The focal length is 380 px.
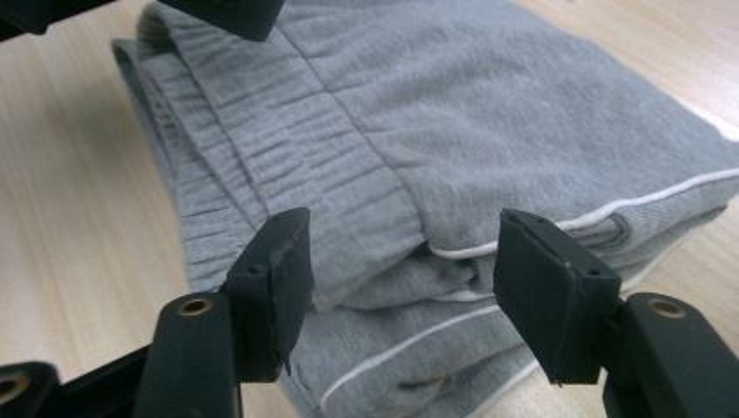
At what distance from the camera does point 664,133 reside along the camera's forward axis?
0.437ft

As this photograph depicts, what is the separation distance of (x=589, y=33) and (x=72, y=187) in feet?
0.942

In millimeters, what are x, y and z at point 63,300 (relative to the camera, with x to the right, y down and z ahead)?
(-120, 36, 147)

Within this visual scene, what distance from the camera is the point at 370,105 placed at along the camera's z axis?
143mm

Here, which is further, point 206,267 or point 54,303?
point 54,303

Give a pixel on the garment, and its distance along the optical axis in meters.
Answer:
[487,105], 0.146 meters

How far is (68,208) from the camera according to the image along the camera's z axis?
169 mm

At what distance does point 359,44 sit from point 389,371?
126mm

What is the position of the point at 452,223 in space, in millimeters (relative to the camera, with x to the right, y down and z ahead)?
(25, 5, 114)

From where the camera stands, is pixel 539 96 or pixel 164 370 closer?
pixel 164 370

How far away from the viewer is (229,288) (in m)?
0.068

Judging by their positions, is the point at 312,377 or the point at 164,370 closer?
the point at 164,370

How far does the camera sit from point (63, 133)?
0.629 ft

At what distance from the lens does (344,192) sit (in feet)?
0.405

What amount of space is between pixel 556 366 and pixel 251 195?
105 mm

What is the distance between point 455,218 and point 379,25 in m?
0.099

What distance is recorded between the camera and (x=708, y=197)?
0.393 feet

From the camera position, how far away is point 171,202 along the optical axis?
16.9 cm
